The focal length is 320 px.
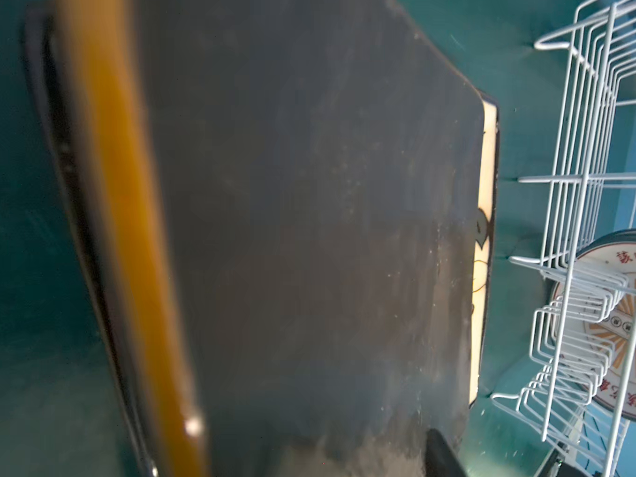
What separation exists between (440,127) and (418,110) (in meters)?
0.027

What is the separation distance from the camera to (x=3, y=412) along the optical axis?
0.334ft

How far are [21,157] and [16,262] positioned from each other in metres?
0.027

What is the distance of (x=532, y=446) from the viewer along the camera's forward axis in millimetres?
470

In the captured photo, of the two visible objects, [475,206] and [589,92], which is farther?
[589,92]

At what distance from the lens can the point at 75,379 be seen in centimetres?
11.1

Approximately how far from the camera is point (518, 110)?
0.261 metres

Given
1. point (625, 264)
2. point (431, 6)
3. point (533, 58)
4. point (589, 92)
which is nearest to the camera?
point (431, 6)

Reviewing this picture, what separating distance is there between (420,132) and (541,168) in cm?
27.0

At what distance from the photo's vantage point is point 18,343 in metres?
0.102

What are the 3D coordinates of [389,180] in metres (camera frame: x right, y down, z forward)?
(0.026, -0.019, 0.110)

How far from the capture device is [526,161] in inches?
11.26

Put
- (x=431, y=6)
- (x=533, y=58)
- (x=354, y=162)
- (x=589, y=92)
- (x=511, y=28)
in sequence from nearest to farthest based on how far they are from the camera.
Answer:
(x=354, y=162) < (x=431, y=6) < (x=511, y=28) < (x=533, y=58) < (x=589, y=92)

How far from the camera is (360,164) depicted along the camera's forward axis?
0.315 feet

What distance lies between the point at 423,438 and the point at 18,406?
0.172m

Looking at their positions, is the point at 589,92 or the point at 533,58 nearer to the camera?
the point at 533,58

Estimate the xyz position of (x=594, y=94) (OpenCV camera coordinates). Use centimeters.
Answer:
(34.1, -16.6, 35.5)

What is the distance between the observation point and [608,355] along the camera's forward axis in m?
0.332

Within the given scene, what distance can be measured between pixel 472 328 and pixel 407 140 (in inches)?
5.61

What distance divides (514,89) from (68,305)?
1.013ft

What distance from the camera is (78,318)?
110 millimetres

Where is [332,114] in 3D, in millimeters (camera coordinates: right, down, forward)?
(4, -30, 85)

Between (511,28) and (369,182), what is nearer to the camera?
(369,182)
